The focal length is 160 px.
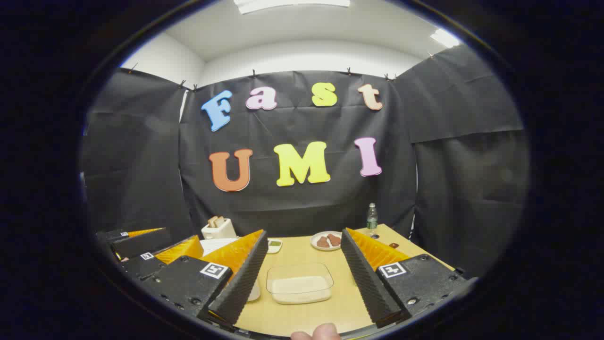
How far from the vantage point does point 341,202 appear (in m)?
1.014

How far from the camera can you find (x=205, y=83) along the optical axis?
0.917 metres

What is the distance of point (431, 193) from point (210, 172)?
1634 millimetres

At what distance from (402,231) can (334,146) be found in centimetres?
100.4

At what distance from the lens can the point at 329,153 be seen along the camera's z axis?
1048 mm

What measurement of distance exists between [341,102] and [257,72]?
2.768 ft

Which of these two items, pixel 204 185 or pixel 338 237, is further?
pixel 204 185

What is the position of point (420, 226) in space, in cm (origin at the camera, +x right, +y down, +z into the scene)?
(98.2, 50.7, 91.2)

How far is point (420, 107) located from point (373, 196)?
95.0 cm

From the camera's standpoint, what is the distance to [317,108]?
105.0cm

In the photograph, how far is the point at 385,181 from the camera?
1.043 meters

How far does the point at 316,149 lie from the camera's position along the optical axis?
104.7 centimetres

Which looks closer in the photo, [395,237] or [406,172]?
[395,237]

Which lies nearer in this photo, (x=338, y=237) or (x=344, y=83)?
(x=338, y=237)

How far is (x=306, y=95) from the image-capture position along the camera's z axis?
3.416 feet

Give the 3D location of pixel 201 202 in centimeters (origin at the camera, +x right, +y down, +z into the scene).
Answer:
(-70.4, 22.8, 86.9)

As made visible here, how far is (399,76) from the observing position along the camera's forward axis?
3.184ft
